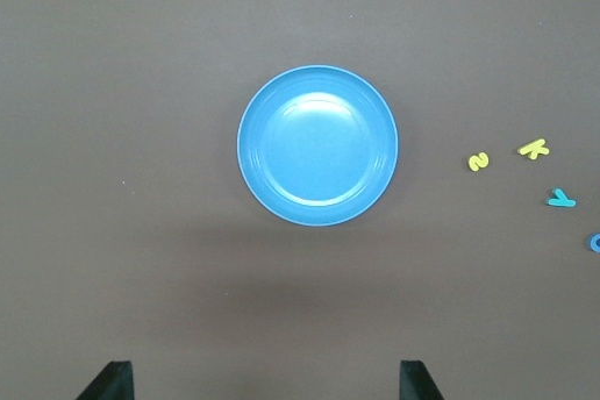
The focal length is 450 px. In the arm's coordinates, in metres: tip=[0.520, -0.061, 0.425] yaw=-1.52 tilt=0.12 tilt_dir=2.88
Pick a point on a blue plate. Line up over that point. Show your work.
Blue plate: pixel (318, 148)
Spot straight below the gripper: (301, 183)
Offset right in the image ≈ 0.021 m
Offset up in the image ≈ 0.044 m
Image right, in the arm's axes = (cos(yaw), sin(yaw)) = (cos(-1.52), sin(-1.52)) = (0.051, -0.999)
Image up, in the arm's axes = (-sin(yaw), cos(yaw)) = (0.999, 0.051)
Move = offset right × image right + offset up × image up = 0.021 × (0.051, -0.999) + 0.044 × (0.999, 0.051) = (0.045, -0.019) m
Goal = tip + move = (0.520, -0.061) + (0.045, -0.019) = (0.565, -0.080) m
Length of the move = √(0.045² + (-0.019)²) = 0.049 m
Lined up already (within 0.02 m)? 0.049 ≥ 0.02, so no
